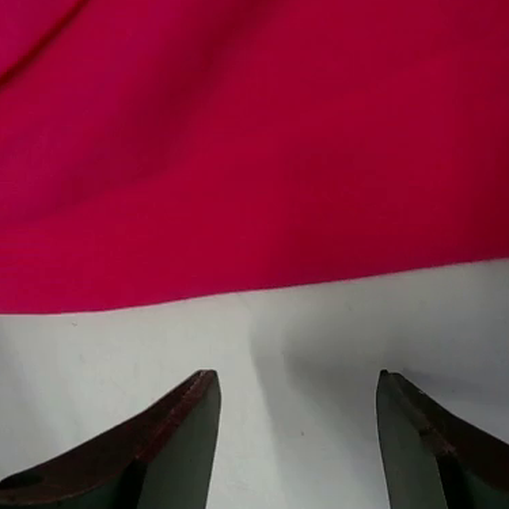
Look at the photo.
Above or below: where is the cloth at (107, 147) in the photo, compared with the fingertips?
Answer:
above
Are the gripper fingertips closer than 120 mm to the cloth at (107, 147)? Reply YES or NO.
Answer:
YES
